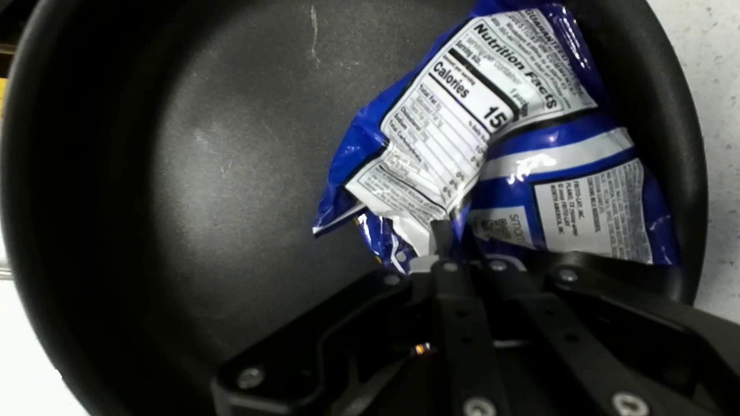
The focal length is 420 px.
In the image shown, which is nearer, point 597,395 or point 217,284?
point 597,395

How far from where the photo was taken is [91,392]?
0.195m

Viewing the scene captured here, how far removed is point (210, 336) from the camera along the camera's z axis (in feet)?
0.788

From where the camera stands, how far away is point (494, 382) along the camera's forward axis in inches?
2.93

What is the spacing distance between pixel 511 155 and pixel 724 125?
121 mm

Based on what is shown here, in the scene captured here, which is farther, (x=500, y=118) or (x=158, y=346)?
(x=158, y=346)

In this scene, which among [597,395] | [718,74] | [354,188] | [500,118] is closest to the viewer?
[597,395]

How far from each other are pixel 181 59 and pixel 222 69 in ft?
0.065

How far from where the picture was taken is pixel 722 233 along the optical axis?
0.665 ft

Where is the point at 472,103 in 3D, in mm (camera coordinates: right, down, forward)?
(34, -35, 148)

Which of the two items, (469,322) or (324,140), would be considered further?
(324,140)

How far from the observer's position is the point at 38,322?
0.189 metres

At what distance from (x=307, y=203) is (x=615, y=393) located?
0.566 ft

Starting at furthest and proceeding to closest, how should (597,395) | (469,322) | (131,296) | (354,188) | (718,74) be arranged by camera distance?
(131,296), (718,74), (354,188), (469,322), (597,395)

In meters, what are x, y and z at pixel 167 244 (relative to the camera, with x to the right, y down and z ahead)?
(-0.114, 0.023, 0.234)

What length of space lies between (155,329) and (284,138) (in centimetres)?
12.7

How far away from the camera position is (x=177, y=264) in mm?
235

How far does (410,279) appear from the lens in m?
0.120

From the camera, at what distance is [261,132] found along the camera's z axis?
0.718 ft

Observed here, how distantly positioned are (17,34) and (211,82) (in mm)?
134

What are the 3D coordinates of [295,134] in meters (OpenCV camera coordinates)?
(-0.041, -0.035, 0.217)

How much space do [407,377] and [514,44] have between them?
118 mm

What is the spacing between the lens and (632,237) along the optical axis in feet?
0.496
